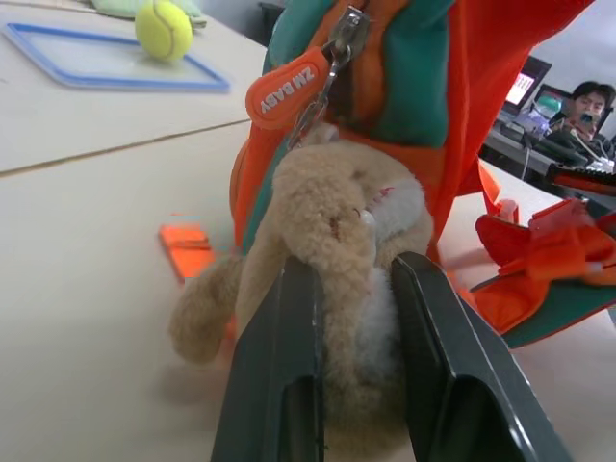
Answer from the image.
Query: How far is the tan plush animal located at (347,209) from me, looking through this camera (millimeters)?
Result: Approximately 86 mm.
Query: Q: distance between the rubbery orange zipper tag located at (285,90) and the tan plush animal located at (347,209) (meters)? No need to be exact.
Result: Looks like 0.04 m.
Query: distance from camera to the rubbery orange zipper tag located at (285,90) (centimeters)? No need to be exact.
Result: 10 cm or so.
